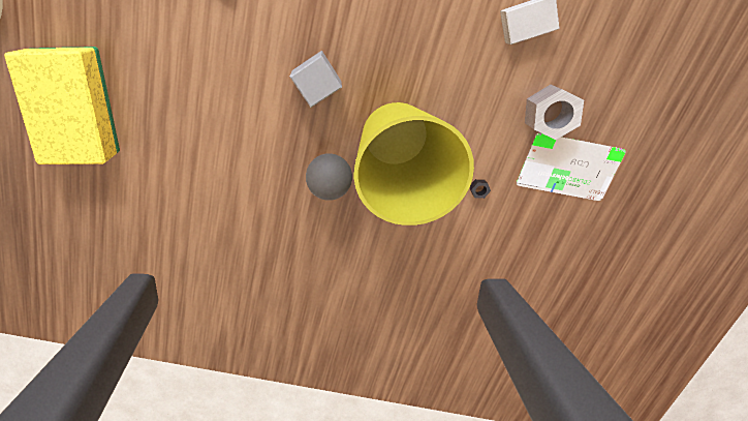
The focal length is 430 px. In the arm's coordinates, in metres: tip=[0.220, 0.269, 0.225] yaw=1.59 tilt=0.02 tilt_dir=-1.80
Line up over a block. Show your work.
Block: pixel (316, 79)
Where the gripper would land: (324, 78)
Error right in the picture ≈ -0.006 m
Error up in the picture ≈ -0.001 m
Picture right, in the arm's axes = (cos(yaw), sin(yaw)) = (cos(1.59), sin(1.59)) = (-0.019, 1.000)
Picture up, in the arm's axes = (-sin(yaw), cos(yaw)) = (-1.000, -0.019)
Move = error right × picture right + error up × picture up = -0.006 × (-0.019, 1.000) + (-0.001) × (-1.000, -0.019) = (0.001, -0.006) m
Target = tip + move = (0.220, 0.269) + (0.001, -0.006) = (0.221, 0.263) m
Length of the move = √(0.001² + (-0.006)²) = 0.006 m
Lined up before the move (within 0.02 m)? 0.006 < 0.02, so yes
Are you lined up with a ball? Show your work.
Ball: pixel (329, 177)
Where the gripper would land: (324, 78)
Error right in the picture ≈ 0.005 m
Error up in the picture ≈ -0.084 m
Picture right, in the arm's axes = (cos(yaw), sin(yaw)) = (cos(1.59), sin(1.59)) = (-0.019, 1.000)
Picture up, in the arm's axes = (-sin(yaw), cos(yaw)) = (-1.000, -0.019)
Move = error right × picture right + error up × picture up = 0.005 × (-0.019, 1.000) + (-0.084) × (-1.000, -0.019) = (0.084, 0.007) m
Target = tip + move = (0.220, 0.269) + (0.084, 0.007) = (0.304, 0.276) m
Length of the move = √(0.084² + 0.007²) = 0.084 m
Lined up (within 0.02 m)? 0.084 ≥ 0.02, so no
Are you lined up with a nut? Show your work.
Nut: pixel (481, 192)
Where the gripper would land: (324, 78)
Error right in the picture ≈ 0.153 m
Error up in the picture ≈ -0.114 m
Picture right, in the arm's axes = (cos(yaw), sin(yaw)) = (cos(1.59), sin(1.59)) = (-0.019, 1.000)
Picture up, in the arm's axes = (-sin(yaw), cos(yaw)) = (-1.000, -0.019)
Move = error right × picture right + error up × picture up = 0.153 × (-0.019, 1.000) + (-0.114) × (-1.000, -0.019) = (0.111, 0.155) m
Target = tip + move = (0.220, 0.269) + (0.111, 0.155) = (0.331, 0.424) m
Length of the move = √(0.111² + 0.155²) = 0.191 m
Lined up (within 0.02 m)? 0.191 ≥ 0.02, so no
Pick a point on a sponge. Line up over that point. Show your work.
Sponge: pixel (64, 104)
Where the gripper would land: (324, 78)
Error right in the picture ≈ -0.220 m
Error up in the picture ≈ -0.025 m
Picture right, in the arm's axes = (cos(yaw), sin(yaw)) = (cos(1.59), sin(1.59)) = (-0.019, 1.000)
Picture up, in the arm's axes = (-sin(yaw), cos(yaw)) = (-1.000, -0.019)
Move = error right × picture right + error up × picture up = -0.220 × (-0.019, 1.000) + (-0.025) × (-1.000, -0.019) = (0.029, -0.220) m
Target = tip + move = (0.220, 0.269) + (0.029, -0.220) = (0.249, 0.049) m
Length of the move = √(0.029² + (-0.220)²) = 0.222 m
Lined up before the move (within 0.02 m)? 0.222 ≥ 0.02, so no
